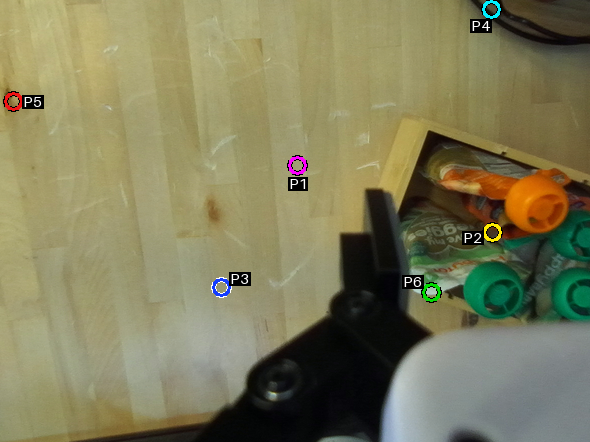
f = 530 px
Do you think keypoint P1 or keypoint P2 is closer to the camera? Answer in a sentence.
Looking at keypoint P1 and keypoint P2, the camera sits closer to keypoint P2.

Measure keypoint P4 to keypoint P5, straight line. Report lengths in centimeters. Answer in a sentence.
The segment joining keypoint P4 and keypoint P5 has a length of 38.1 cm.

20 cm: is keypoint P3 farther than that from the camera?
Yes.

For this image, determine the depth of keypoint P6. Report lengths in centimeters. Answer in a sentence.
The distance from the camera to keypoint P6 is 31.6 cm.

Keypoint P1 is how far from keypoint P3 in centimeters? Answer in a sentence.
The vector from keypoint P3 to keypoint P1 has a length of 12.4 cm.

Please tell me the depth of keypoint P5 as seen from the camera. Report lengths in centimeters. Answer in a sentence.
The camera is separated from keypoint P5 by 40.8 cm.

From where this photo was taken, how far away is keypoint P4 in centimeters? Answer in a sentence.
The photo places keypoint P4 at a depth of 41.3 cm.

